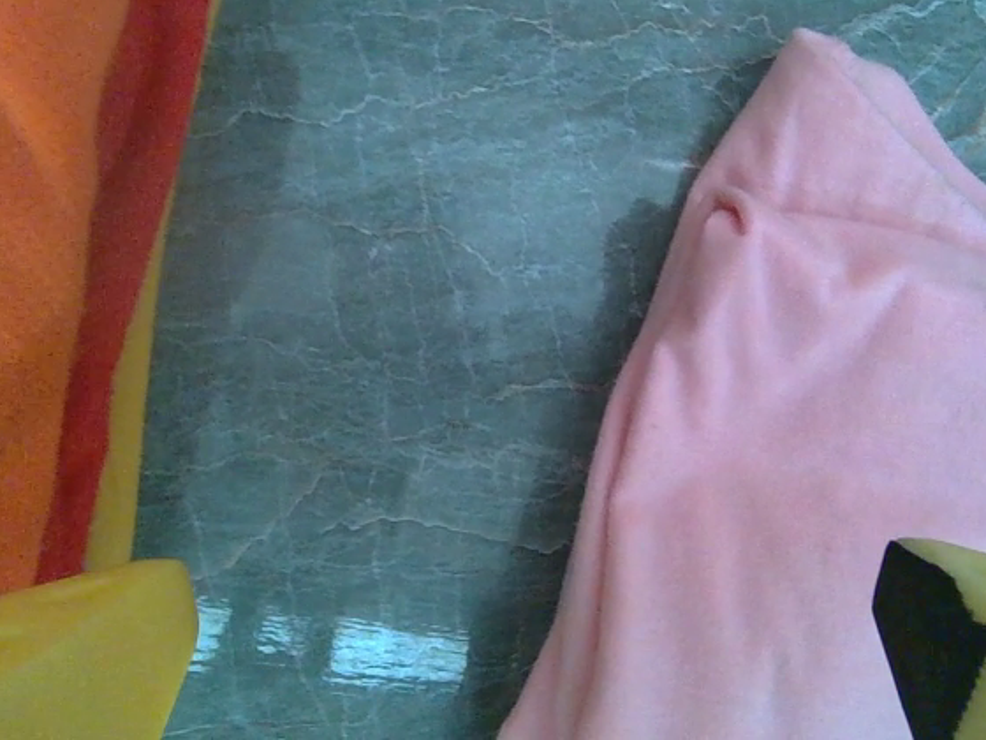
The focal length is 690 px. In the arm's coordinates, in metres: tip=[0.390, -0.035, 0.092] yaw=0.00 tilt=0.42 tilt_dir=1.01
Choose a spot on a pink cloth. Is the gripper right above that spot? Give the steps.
Pink cloth: pixel (858, 370)
Where the gripper would land: (461, 429)
Error right in the image ~ 0.091 m
Error up in the image ~ 0.014 m
Image right, in the arm's axes = (cos(yaw), sin(yaw)) = (cos(0.00), sin(0.00)) = (1.000, 0.000)
Image up, in the arm's axes = (-sin(yaw), cos(yaw)) = (0.000, 1.000)
Move = error right * image right + error up * image up = 0.091 * (1.000, 0.000) + 0.014 * (0.000, 1.000) = (0.091, 0.014) m
Goal = tip + move = (0.390, -0.035) + (0.091, 0.014) = (0.481, -0.021) m
Length of the move = sqrt(0.091**2 + 0.014**2) = 0.092 m
Lined up (within 0.02 m)? 0.092 >= 0.02, so no
